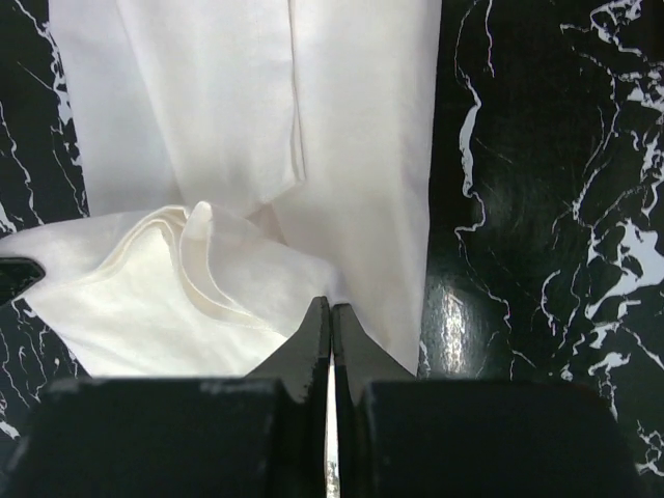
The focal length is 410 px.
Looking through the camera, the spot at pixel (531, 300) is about twenty-four centimetres away.
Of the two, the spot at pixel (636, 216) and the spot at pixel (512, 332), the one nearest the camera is the spot at pixel (636, 216).
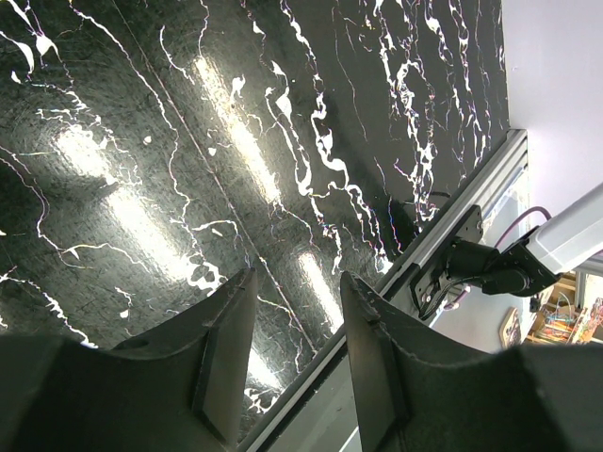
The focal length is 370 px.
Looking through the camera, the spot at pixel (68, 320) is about twenty-four centimetres away.
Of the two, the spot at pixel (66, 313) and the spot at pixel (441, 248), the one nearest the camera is the spot at pixel (66, 313).
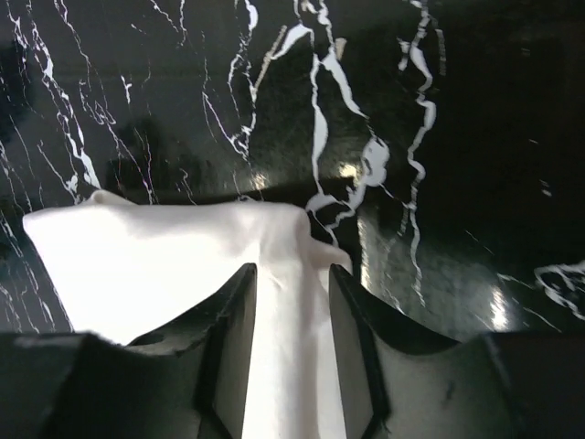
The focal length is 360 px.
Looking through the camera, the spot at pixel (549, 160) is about twelve centimetres away.
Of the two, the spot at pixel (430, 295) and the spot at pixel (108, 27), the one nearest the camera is the spot at pixel (430, 295).
